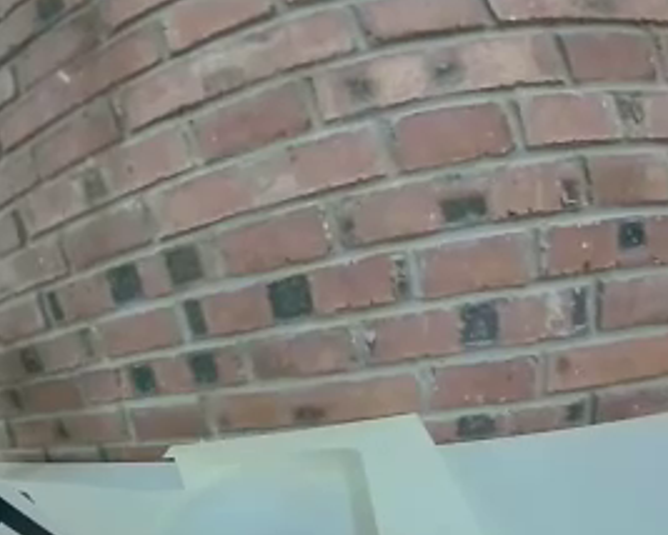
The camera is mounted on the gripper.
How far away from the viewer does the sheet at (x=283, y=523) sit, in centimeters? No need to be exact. 27cm, roughly.
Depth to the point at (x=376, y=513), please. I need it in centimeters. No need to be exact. Approximately 21cm.
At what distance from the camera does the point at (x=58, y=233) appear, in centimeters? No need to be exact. 37cm, roughly.
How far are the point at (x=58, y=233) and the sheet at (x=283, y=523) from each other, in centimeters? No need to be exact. My estimate is 40cm.
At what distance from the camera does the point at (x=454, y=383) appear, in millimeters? The point at (x=454, y=383) sits about 387mm away.
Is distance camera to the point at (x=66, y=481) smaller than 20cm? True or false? false
